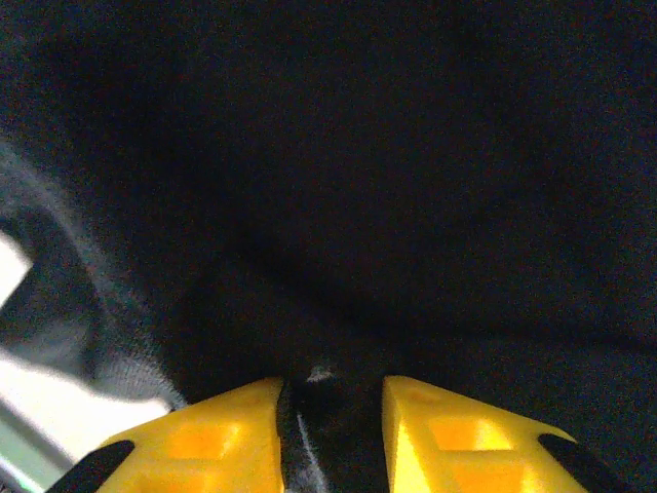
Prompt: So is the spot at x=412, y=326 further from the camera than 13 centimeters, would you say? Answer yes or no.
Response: no

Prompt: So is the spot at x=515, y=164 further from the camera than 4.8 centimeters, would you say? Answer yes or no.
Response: yes

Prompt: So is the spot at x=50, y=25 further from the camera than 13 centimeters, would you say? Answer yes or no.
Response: no

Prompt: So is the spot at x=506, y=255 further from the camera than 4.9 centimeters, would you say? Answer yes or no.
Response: yes

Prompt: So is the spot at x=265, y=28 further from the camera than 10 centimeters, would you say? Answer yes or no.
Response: no

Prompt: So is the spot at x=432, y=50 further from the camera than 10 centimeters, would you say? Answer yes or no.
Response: no

